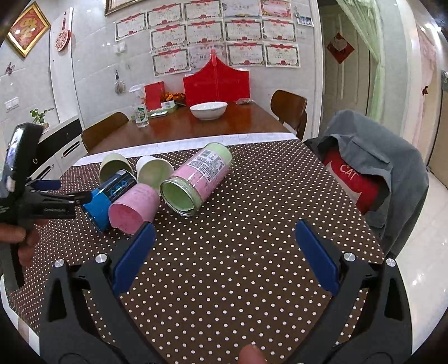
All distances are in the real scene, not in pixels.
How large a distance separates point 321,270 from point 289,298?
0.118m

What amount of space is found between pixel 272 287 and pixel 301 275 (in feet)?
0.127

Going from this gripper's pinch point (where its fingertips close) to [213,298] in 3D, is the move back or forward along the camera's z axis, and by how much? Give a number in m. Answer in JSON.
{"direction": "forward", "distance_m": 0.028}

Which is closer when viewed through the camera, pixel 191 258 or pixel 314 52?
pixel 191 258

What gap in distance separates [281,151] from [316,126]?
1205 mm

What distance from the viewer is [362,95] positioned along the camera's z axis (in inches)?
53.12

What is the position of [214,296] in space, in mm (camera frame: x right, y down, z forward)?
(-12, 139, 158)

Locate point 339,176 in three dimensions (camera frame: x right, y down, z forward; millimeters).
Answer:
(404, 12, 518)

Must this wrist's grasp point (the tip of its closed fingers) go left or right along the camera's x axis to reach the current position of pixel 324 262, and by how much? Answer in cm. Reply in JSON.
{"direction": "right", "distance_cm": 5.0}

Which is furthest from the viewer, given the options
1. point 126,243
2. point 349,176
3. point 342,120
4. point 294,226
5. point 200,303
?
point 342,120

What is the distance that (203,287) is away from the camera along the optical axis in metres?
0.170

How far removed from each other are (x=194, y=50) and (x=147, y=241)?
51.35 inches

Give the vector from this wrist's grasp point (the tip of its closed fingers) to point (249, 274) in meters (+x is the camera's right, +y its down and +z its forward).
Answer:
(0.029, 0.084, 0.051)

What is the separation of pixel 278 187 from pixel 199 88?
924 millimetres

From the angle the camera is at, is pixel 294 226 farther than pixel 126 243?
Yes

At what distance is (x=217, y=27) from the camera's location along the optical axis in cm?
90.9

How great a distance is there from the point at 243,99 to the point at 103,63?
1209 millimetres

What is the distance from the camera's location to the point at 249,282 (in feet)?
0.564

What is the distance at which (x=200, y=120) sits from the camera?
2.417ft

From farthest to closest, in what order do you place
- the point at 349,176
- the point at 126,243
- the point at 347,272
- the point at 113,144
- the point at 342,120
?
1. the point at 113,144
2. the point at 342,120
3. the point at 349,176
4. the point at 126,243
5. the point at 347,272

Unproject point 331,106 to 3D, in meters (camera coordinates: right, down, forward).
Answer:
(1.418, -0.894, 1.859)

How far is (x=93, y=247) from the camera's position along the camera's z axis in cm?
20.8

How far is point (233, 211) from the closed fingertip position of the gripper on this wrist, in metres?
0.145

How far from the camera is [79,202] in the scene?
0.550ft

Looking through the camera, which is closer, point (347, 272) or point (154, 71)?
point (347, 272)

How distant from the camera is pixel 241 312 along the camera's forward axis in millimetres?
140

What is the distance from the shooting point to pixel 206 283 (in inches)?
6.84
